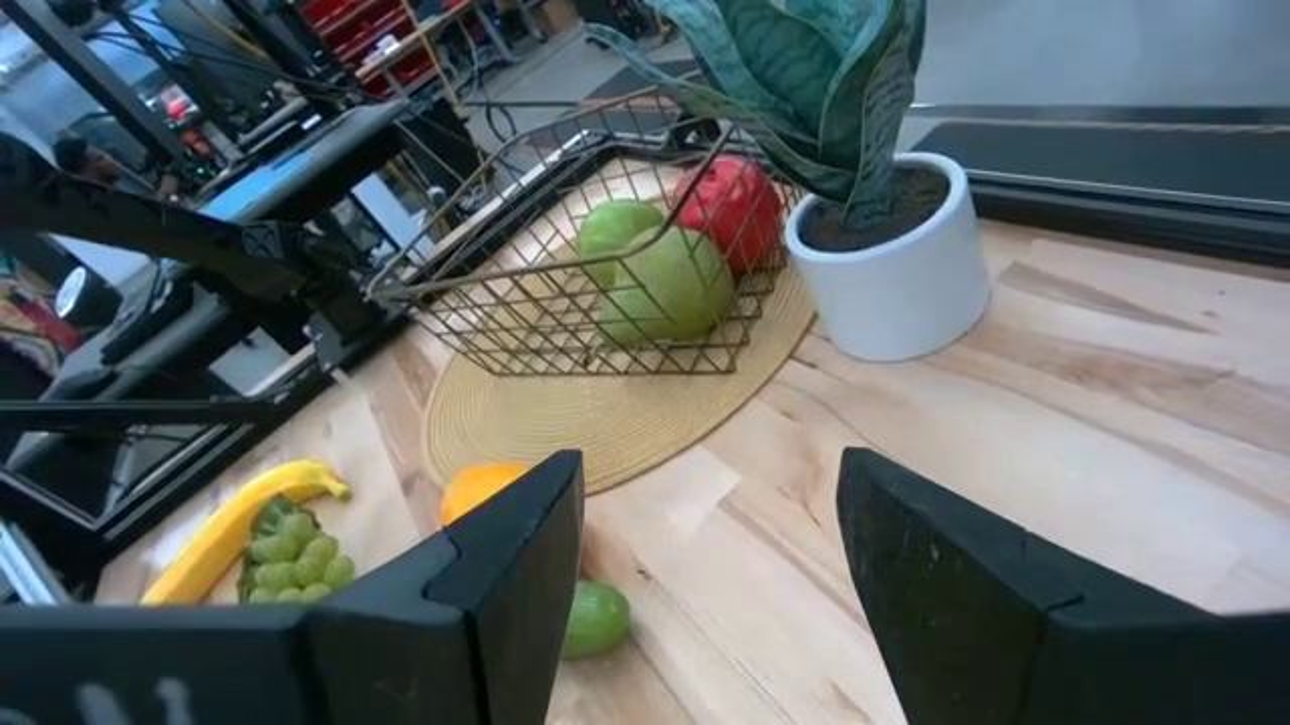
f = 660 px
The lime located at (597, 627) stays put; to reach it, must the red apple move farther from the camera or closer to it? closer
If the robot picked up the red apple and carried it over to the round green fruit located at (652, 319), would it move up or down in the image? down
Does the red apple appear to the left or to the right of the orange fruit located at (472, 484) in the frame? right
Which way in the image, up or down, should the robot move the orange fruit located at (472, 484) to put it at the red apple? up
If the robot picked up the lime and carried it over to the round green fruit located at (652, 319), would it move up or down in the image? up
Does the round green fruit located at (652, 319) exceed the width that fits between gripper fingers opened to 200 mm? no
